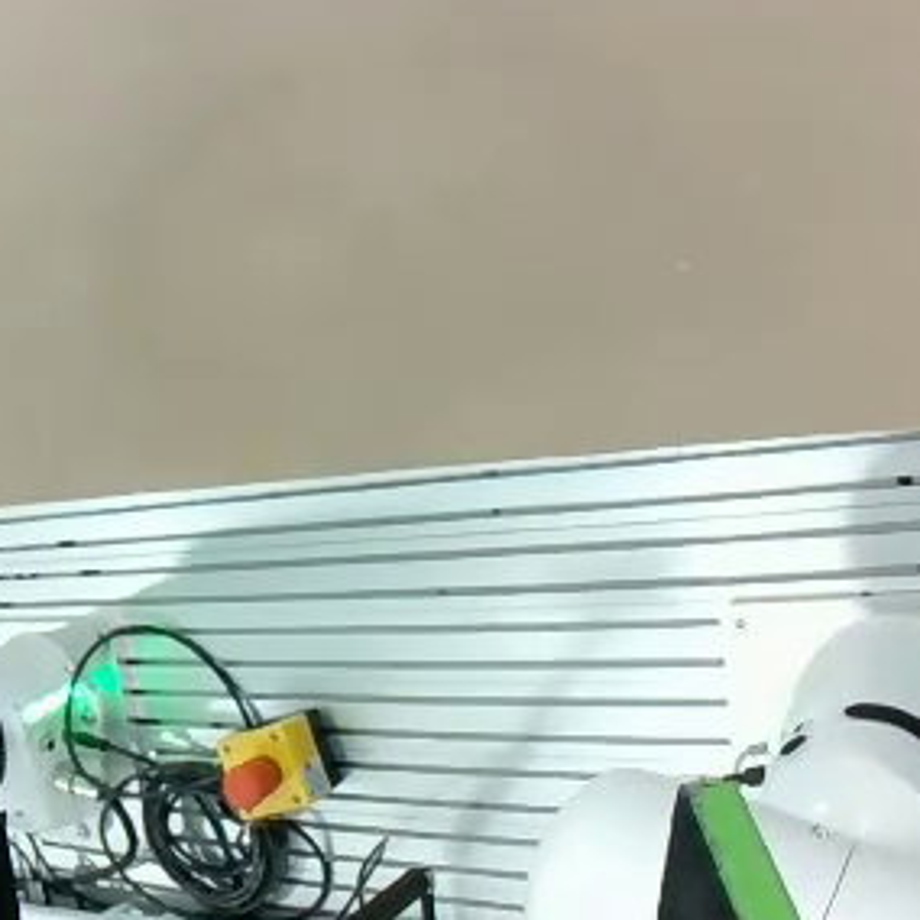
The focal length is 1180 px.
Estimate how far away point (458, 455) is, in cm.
74.4
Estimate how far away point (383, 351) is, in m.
0.763
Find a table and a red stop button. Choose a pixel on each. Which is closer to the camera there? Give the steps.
Table: pixel (458, 66), depth ≈ 70.2 cm
Red stop button: pixel (270, 756), depth ≈ 96.2 cm
Depths: 70.2 < 96.2
Answer: table
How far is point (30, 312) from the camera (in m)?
0.937
